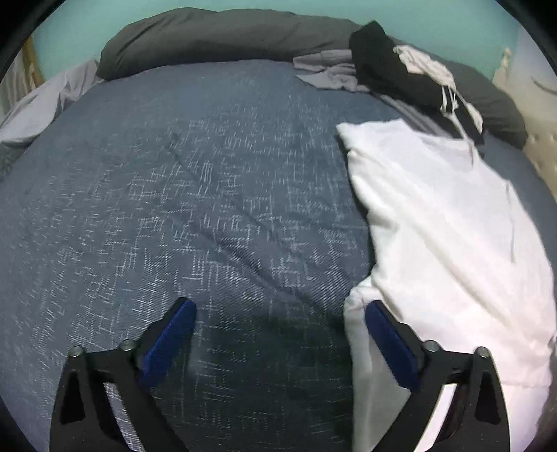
Query: Please estimate how far the spot at <402, 103> lies from the spot at <180, 103>. (in centimetres)
Result: About 43.2 centimeters.
Query: is the spot at <430, 228> further away than 20 centimeters from cam
(yes/no)
Result: No.
Query: How much distance separates the camera from the spot at <364, 219>? (in centimetres)
Result: About 16.2 centimeters.
Query: Work out which of the spot at <402, 103> and the spot at <305, 388> is closer to the camera.
Result: The spot at <305, 388>.
